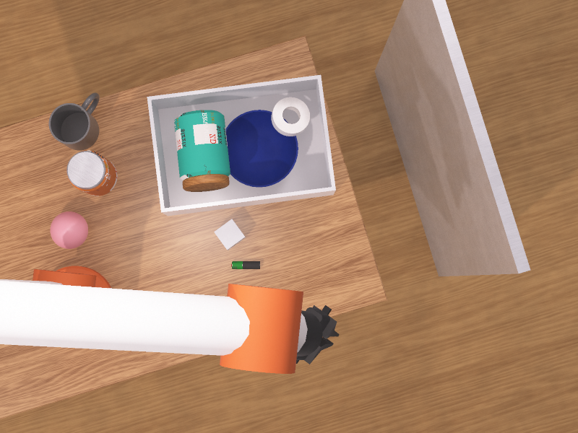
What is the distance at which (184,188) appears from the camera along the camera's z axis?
2151 millimetres

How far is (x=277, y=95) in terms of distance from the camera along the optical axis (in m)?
2.259

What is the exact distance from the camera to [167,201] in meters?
2.215

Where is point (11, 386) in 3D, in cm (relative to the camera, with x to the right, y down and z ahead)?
(-49.6, 30.4, 223.3)

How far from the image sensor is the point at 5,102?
3.036 meters

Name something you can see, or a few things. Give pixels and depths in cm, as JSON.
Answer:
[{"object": "jar", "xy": [202, 151], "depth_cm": 212.6}, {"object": "block", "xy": [230, 234], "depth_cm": 220.9}]

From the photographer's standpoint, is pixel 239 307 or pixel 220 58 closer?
pixel 239 307

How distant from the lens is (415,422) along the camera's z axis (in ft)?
9.831

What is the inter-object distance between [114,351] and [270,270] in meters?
0.315

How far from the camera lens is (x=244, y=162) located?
224.7 cm

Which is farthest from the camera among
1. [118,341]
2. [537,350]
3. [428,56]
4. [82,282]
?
[537,350]

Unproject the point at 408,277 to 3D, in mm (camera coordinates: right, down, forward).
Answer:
(288, 147, 3015)

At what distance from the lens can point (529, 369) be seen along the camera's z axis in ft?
9.854

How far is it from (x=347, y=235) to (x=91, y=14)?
1123 mm

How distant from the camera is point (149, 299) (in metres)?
1.647

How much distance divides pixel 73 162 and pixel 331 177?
43.9 cm

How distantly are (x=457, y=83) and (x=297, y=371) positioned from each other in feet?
3.902

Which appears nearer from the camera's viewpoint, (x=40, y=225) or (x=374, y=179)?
(x=40, y=225)
